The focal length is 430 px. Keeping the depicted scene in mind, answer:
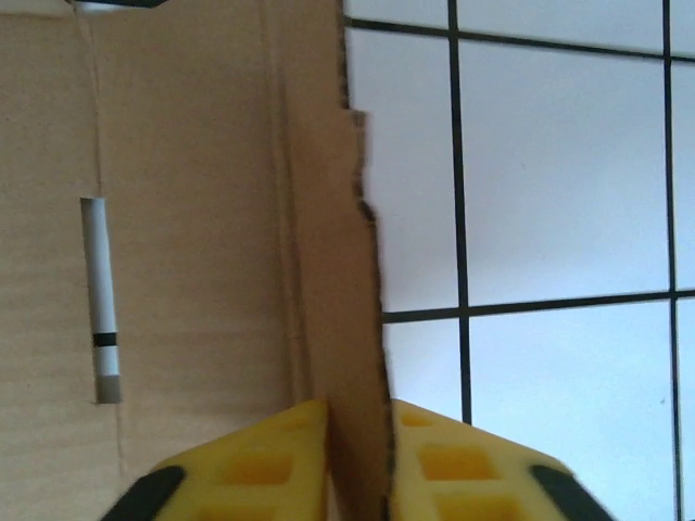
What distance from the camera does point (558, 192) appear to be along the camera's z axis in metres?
0.165

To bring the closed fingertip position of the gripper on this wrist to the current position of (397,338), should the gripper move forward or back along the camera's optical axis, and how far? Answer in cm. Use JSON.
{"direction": "forward", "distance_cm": 5.5}

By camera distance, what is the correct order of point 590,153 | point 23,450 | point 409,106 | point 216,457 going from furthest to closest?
point 590,153 → point 409,106 → point 23,450 → point 216,457

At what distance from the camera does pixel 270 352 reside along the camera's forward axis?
0.438ft

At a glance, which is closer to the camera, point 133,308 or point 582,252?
point 133,308

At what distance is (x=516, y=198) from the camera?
0.160 metres

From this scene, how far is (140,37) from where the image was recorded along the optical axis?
0.412 feet

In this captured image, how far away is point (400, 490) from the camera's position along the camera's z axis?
0.198 ft

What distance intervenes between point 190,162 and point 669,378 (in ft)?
0.679

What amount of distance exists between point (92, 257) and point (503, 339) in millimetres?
140

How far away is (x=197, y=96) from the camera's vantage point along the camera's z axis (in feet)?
0.423

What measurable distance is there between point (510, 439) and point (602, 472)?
4.7 cm

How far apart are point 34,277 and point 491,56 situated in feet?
0.547

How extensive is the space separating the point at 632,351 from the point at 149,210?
0.624 ft

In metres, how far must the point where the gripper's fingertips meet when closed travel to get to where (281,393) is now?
0.048

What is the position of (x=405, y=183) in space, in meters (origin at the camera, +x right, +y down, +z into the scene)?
(0.020, -0.028, 0.149)

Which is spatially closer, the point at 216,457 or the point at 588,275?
the point at 216,457

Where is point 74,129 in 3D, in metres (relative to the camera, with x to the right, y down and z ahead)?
(-0.078, -0.039, 0.122)

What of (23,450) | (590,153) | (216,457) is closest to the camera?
(216,457)

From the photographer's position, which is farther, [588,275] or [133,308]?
[588,275]

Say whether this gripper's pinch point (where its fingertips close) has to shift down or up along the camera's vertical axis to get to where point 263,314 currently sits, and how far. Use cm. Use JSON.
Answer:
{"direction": "up", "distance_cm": 1.9}

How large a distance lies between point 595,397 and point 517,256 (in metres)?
0.068

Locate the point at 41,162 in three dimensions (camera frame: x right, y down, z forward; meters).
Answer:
(-0.086, -0.029, 0.120)

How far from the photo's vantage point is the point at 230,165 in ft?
0.429

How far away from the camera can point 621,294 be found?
0.570ft

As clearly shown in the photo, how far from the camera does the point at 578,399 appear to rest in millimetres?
168

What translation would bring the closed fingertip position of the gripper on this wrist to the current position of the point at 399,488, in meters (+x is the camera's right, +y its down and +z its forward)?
(0.005, -0.003, -0.032)
